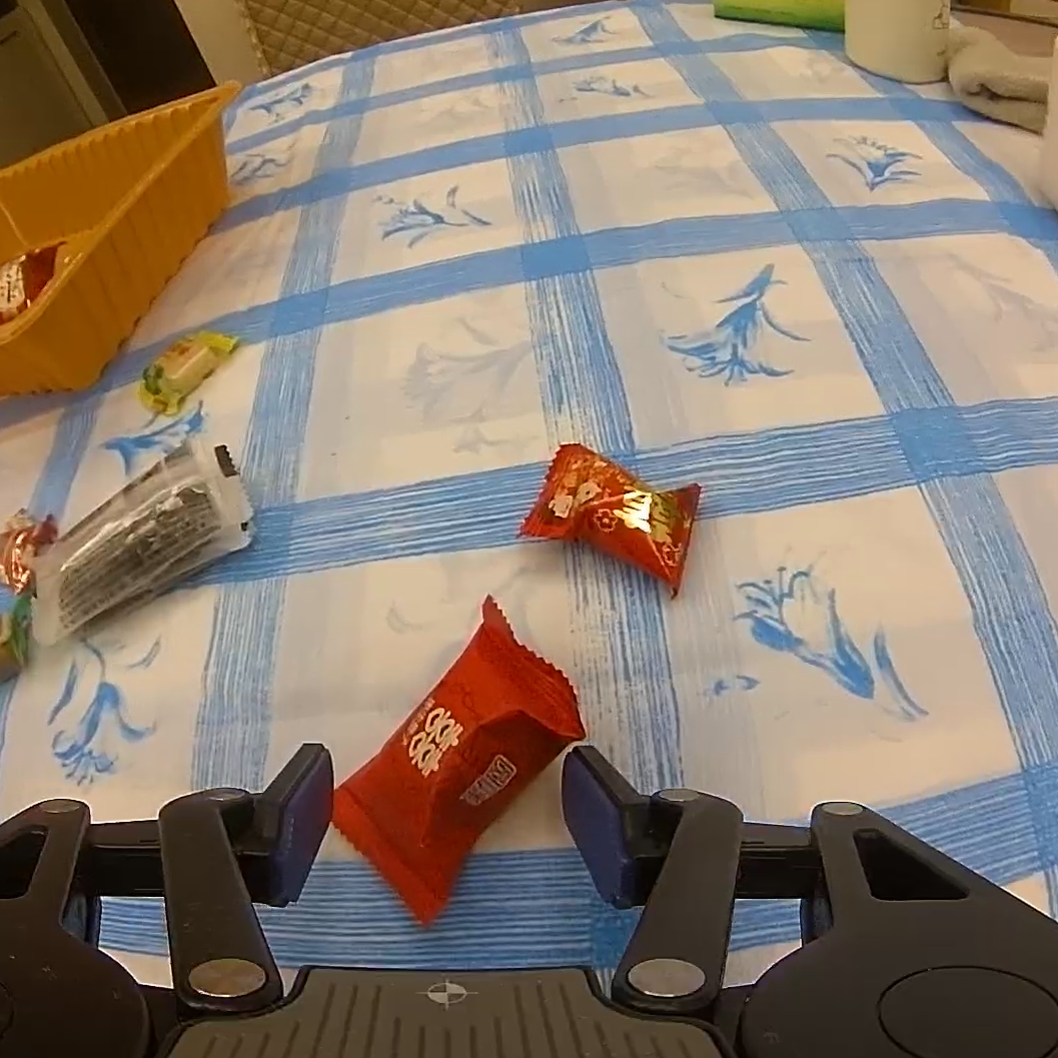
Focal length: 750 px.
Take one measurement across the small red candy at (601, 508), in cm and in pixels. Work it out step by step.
Actual span ≈ 4.4 cm
Edge pixels: (542, 486), (690, 541)
Span in pixels = √((690 - 542)² + (541 - 486)²) = 158 px
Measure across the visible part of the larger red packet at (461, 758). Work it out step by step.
Actual span ≈ 6.2 cm
Edge pixels: (373, 867), (542, 659)
Span in pixels = √((542 - 373)² + (867 - 659)²) = 268 px
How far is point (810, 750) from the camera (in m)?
0.162
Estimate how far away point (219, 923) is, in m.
0.066
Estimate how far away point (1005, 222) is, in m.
0.232
